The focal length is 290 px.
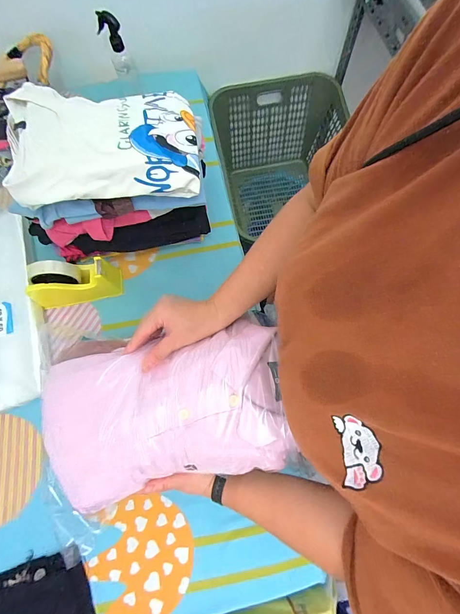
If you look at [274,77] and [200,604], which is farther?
[274,77]

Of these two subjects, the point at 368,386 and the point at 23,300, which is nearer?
the point at 368,386

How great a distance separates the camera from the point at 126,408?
365 millimetres

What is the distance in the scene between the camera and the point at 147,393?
1.203 ft

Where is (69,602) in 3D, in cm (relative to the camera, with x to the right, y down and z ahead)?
(-25.9, 47.8, 48.6)

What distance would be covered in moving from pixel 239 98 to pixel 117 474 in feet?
3.515

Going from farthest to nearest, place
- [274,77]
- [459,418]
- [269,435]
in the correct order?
[274,77] → [269,435] → [459,418]

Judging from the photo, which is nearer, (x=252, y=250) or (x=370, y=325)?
(x=370, y=325)

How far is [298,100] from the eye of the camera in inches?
39.48

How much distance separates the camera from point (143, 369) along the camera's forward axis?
14.64 inches

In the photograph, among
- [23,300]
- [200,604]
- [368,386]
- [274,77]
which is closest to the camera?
[368,386]

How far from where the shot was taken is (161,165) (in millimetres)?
484

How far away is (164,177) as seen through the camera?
48.8cm

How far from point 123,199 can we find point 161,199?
0.205 ft

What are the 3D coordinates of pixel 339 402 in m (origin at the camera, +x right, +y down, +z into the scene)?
(0.085, 0.073, 0.223)

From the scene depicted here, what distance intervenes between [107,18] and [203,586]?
3.395 feet

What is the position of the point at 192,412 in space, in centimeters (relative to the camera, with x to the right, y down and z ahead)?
(-4.5, 12.7, 35.6)

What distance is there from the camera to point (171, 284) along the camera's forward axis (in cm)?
63.9

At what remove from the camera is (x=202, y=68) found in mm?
811

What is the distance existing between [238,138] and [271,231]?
860 millimetres

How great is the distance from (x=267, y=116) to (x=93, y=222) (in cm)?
80.3

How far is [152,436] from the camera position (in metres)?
0.360

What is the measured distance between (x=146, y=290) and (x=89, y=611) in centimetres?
54.5
